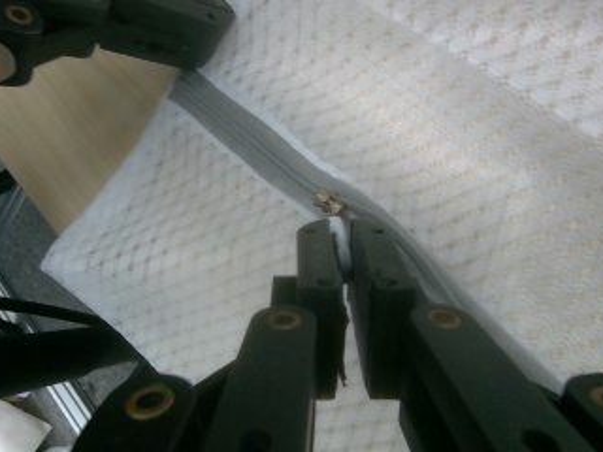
1. I need to know which is nearer the camera, the slider at pixel (x=325, y=202) or the point at (x=455, y=319).
The point at (x=455, y=319).
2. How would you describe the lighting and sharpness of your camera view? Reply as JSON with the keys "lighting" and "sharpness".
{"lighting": "bright on the fabric, with the gripper dark", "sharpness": "slightly soft and grainy"}
3. what is distance of the point at (x=48, y=162) to the camera
188 mm.
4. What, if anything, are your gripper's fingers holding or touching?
A whitish zip pull tab
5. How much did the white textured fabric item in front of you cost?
I can't tell its price from the photo.
6. How far from the camera would you say the point at (x=590, y=424) is?
52 mm.
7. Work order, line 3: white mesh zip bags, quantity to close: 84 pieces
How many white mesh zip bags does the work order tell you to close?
The work order says to close 84 pieces.
